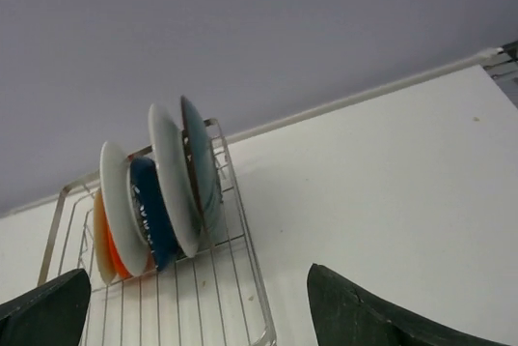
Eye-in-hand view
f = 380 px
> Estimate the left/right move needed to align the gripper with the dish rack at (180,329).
Left: 3.5 centimetres
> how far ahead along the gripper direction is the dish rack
14.5 centimetres
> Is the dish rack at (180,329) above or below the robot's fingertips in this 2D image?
Below
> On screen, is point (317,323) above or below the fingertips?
Below
